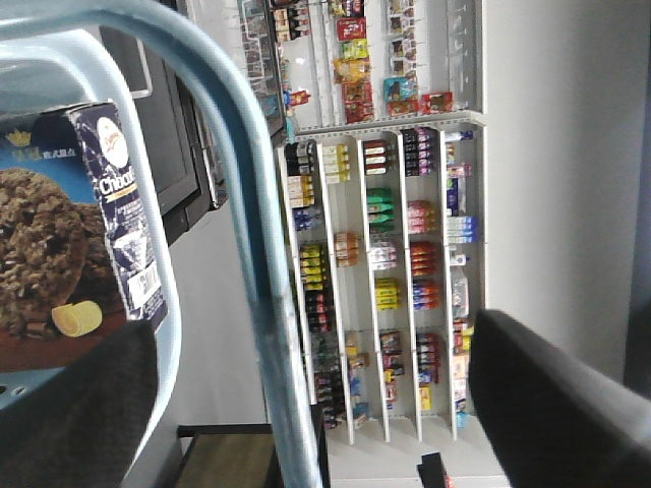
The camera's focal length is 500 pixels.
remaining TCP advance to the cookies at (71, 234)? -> Still 11.1 centimetres.
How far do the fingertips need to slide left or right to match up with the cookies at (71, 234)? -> Approximately 10.8 centimetres left.
